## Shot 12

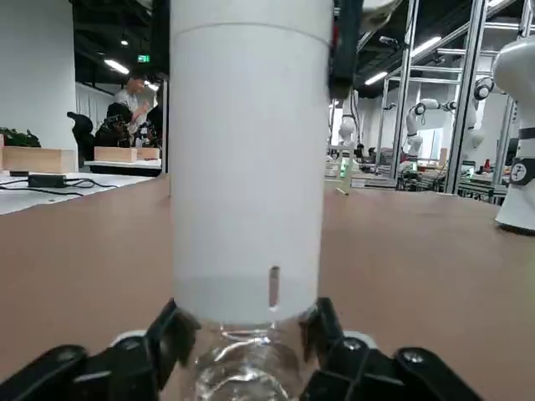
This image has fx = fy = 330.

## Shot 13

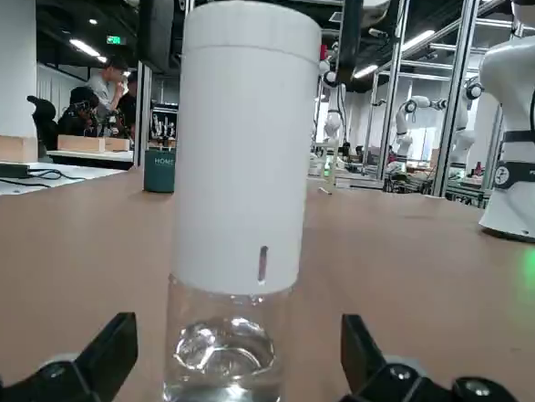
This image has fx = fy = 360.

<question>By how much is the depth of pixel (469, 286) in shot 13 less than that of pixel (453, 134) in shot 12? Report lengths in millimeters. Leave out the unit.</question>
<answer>991</answer>
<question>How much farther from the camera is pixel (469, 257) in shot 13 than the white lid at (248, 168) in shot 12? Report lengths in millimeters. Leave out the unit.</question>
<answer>419</answer>
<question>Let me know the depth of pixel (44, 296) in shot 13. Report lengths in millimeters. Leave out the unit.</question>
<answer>272</answer>
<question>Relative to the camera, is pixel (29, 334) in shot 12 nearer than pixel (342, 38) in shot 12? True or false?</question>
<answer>False.</answer>
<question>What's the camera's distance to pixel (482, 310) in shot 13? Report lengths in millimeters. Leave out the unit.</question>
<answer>333</answer>
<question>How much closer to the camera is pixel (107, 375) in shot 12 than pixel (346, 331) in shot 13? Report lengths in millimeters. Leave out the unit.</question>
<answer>42</answer>
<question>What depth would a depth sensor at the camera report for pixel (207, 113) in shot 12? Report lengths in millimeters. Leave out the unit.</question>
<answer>105</answer>
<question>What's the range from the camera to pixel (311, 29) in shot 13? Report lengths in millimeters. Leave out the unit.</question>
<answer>136</answer>
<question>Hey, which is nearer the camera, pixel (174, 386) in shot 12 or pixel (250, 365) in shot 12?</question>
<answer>pixel (250, 365) in shot 12</answer>
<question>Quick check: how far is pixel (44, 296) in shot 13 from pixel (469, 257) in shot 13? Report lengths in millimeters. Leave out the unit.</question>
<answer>537</answer>
